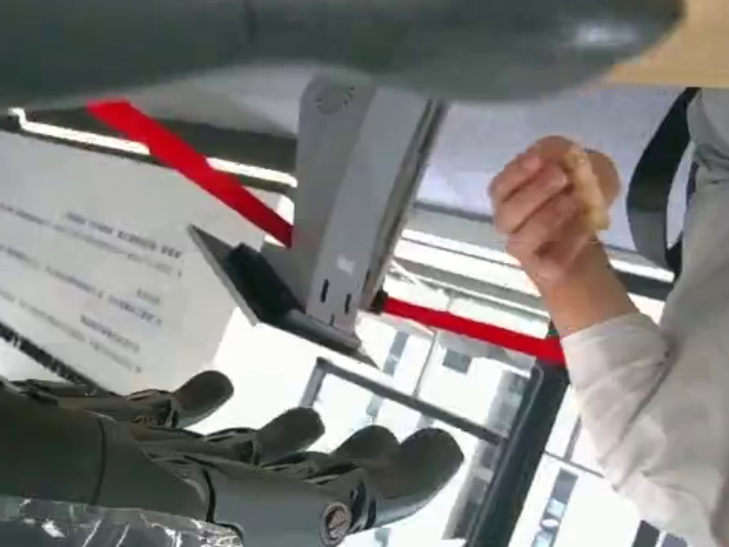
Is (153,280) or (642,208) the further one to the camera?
(153,280)

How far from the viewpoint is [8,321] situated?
3.768m

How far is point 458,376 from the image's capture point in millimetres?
3595

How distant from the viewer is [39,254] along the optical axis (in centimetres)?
384.0

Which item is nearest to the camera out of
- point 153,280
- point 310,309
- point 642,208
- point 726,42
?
point 726,42

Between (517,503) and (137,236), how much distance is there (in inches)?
102.88

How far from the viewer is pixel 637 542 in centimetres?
294.3

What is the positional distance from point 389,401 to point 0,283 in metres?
2.807

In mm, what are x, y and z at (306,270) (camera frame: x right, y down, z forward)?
(-120, -5, 1205)

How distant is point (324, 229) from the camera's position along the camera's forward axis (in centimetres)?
121.1

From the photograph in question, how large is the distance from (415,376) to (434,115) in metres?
2.353

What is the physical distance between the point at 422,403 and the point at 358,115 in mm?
2640

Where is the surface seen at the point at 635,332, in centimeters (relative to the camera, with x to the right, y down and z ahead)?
(32.0, 7.1, 74.5)

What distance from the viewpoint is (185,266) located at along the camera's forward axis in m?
3.312

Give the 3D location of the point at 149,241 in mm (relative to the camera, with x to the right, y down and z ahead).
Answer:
(-1295, -192, 3474)

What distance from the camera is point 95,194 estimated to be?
3.787 m

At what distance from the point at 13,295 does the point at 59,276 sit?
0.456m

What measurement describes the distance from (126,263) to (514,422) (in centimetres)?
240.1

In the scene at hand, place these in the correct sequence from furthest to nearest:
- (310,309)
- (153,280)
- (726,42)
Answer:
1. (153,280)
2. (310,309)
3. (726,42)

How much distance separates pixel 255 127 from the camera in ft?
11.081

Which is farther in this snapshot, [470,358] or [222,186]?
[470,358]

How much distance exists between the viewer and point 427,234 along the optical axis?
11.744 feet

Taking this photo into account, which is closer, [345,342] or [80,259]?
[345,342]
